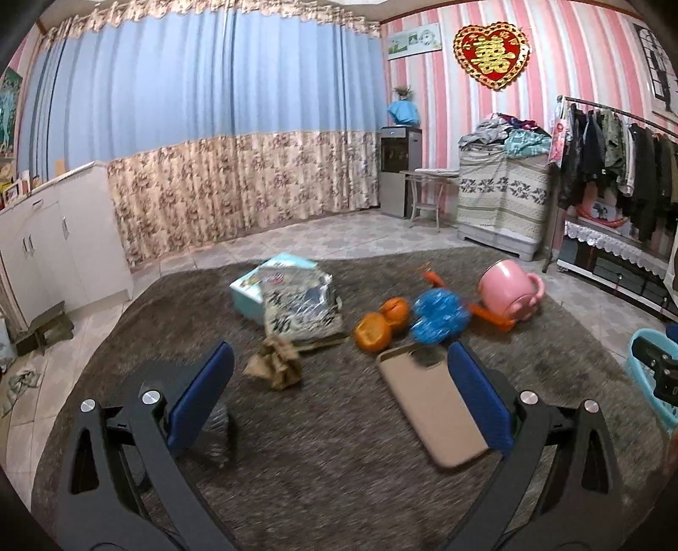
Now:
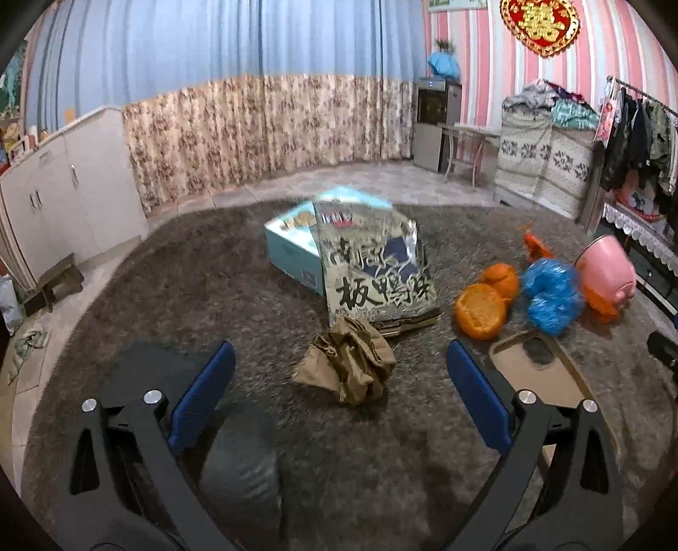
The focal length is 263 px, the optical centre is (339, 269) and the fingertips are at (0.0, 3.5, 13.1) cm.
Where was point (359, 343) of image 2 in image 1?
[278, 349]
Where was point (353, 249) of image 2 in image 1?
[282, 297]
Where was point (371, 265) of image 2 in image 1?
[294, 306]
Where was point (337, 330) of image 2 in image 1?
[265, 343]
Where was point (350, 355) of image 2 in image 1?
[275, 357]
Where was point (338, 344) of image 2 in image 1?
[269, 352]
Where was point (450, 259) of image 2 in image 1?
[364, 299]
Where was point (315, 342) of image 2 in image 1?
[258, 352]
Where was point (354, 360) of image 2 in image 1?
[277, 360]
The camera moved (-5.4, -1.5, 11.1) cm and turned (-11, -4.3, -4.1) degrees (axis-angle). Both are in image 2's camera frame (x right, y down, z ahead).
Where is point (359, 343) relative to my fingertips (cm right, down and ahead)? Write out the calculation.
Same point in image 1: (278, 349)
Lens distortion: too large to triangulate
Depth by eye ≈ 13.6 cm
Right of the camera = (x - centre x) × depth / focal length = (359 - 339) × 13.6 / 263 = 1.0 cm
Down from the camera = (y - centre y) × depth / focal length = (343 - 269) × 13.6 / 263 = 3.8 cm
From the fingertips = (right, down, depth) - fingertips = (1.0, 3.8, 13.6) - (0.0, 3.5, 13.1) = (1.0, 0.3, 0.5) cm
Between the fingers? yes
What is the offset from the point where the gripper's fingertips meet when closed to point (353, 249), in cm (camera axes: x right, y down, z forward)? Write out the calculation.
Same point in image 1: (282, 297)
Lens distortion: small
Without the rotation = (282, 297) rotated by (11, 4.3, 4.1) degrees = (302, 243)
Parallax in x = 302 - 353 = -51 px
Pixels from centre = 302 - 339 = -37 px
Depth = (focal length × move right - pixels from centre × move ahead) / parallax = (263 × (-5.4) - (-37) × 11.1) / (-51) = (-1420.2 - (-410.7)) / (-51) = -1009.5 / (-51) = 19.8 cm
Right of the camera = (x - centre x) × depth / focal length = (353 - 339) × 19.8 / 263 = 1.1 cm
Down from the camera = (y - centre y) × depth / focal length = (249 - 269) × 19.8 / 263 = -1.5 cm
From the fingertips = (right, down, depth) - fingertips = (1.1, -1.5, 19.8) - (0.0, 3.5, 13.1) = (1.1, -5.0, 6.7) cm
Between the fingers? no
